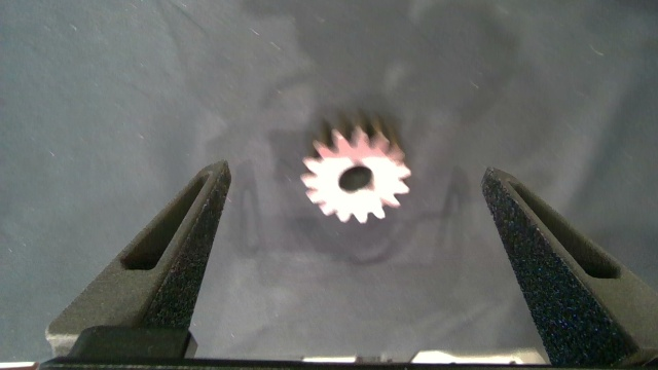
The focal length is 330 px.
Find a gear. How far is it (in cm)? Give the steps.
Pixel: (360, 171)
Edge pixels: (306, 194), (403, 154)
Apparent size = sqrt((403 - 306)^2 + (194 - 154)^2) = 105 px
True size: about 4.1 cm
Depth = focal length * true size / apparent size = 330 * 4.1 / 105 = 12.9 cm
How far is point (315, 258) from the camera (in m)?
0.191
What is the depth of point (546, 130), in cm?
14.8
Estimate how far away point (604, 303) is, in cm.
6.9
